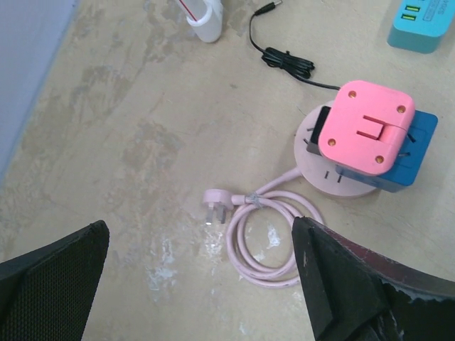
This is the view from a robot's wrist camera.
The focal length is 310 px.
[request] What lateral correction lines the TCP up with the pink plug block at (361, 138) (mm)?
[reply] 113 to the right
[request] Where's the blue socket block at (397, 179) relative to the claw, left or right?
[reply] right
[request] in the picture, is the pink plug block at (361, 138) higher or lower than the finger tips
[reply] higher
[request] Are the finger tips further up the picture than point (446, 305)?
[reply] yes
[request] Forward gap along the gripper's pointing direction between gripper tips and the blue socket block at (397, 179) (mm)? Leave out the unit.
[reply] 69
